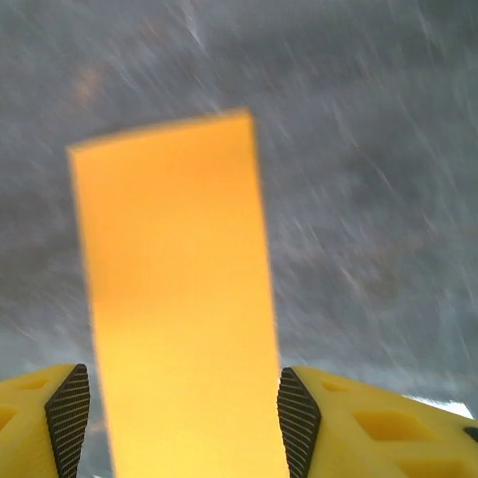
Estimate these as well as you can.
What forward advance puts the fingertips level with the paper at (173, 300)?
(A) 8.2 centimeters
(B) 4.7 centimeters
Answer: A
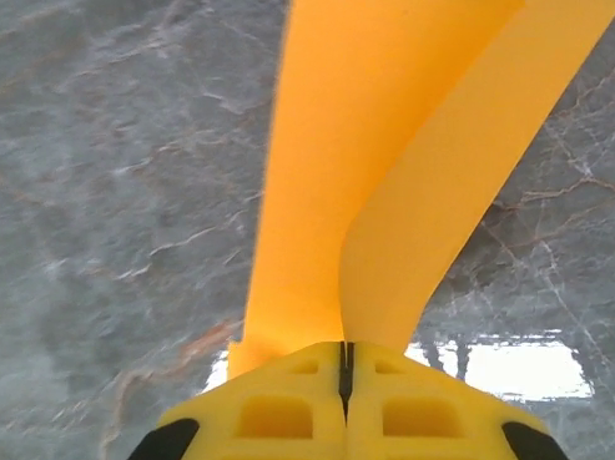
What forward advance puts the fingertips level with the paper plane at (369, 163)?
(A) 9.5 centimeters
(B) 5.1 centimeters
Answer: B
